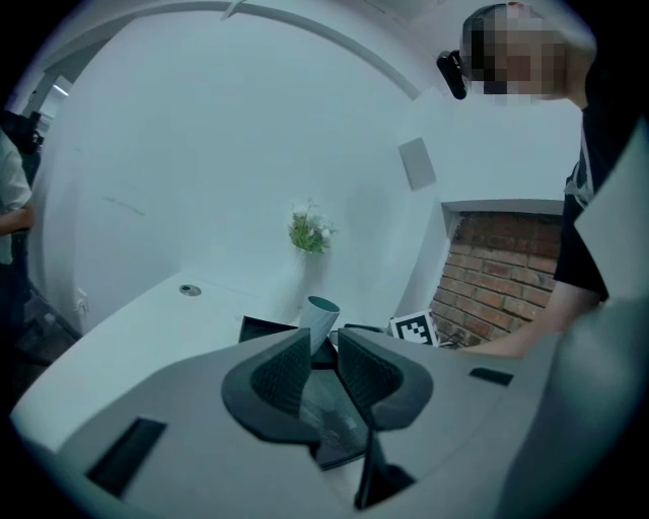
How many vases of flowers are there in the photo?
Just one
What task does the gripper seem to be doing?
It seems to be picking up or placing a cup on the table.
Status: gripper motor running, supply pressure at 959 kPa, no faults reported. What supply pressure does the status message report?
The reported supply pressure is 959 kPa.
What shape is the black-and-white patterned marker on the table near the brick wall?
Square
Estimate depth: the point at (347, 248). Use cm. Leave out the unit.
62.2
